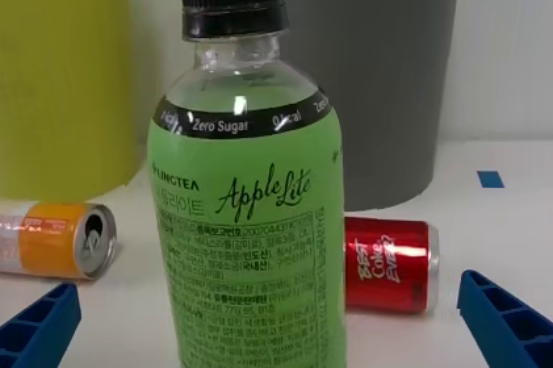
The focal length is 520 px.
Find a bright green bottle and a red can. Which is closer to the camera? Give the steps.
Bright green bottle: at (248, 271), depth ≈ 14.9 cm
Red can: at (389, 266), depth ≈ 28.8 cm
Compare the depths: 14.9 < 28.8
Answer: bright green bottle
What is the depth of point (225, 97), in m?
0.142
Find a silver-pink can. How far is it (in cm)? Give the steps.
Pixel: (33, 238)
Edges: (34, 277), (37, 203)
Apparent size = √((37 − 34)² + (277 − 203)²) = 74 px
Real size ≈ 5.1 cm
Distance = focal length × real size ÷ apparent size = 520 × 5.1 ÷ 74 = 35.8 cm
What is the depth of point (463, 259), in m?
0.357
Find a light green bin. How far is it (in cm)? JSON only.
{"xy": [41, 69], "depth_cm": 42.3}
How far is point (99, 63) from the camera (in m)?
0.457
